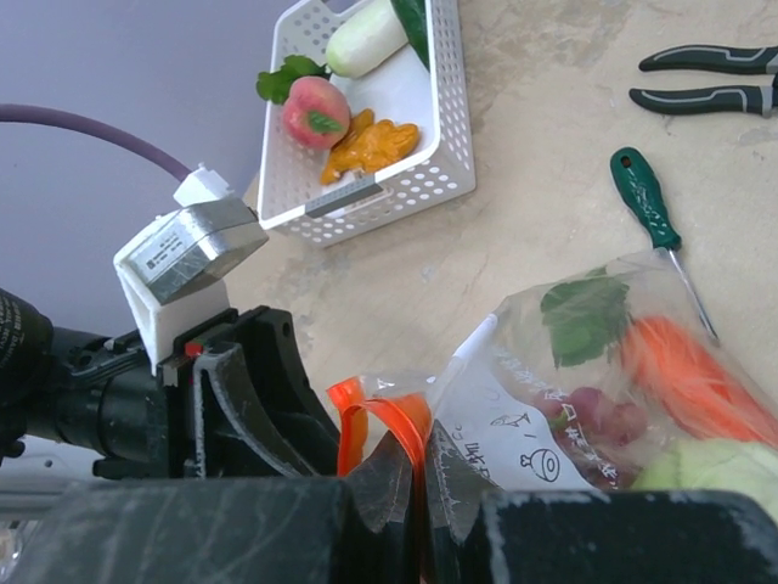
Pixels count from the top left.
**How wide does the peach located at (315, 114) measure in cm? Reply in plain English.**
6.7cm wide.

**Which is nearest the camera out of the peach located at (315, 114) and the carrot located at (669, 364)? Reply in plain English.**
The carrot is nearer.

